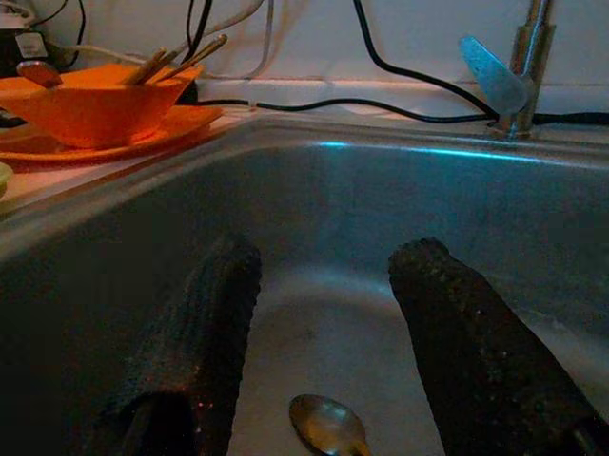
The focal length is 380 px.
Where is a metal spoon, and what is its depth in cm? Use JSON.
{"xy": [329, 424], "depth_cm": 29.7}
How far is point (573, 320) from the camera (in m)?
0.321
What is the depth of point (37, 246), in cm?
21.9
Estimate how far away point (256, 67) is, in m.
0.487
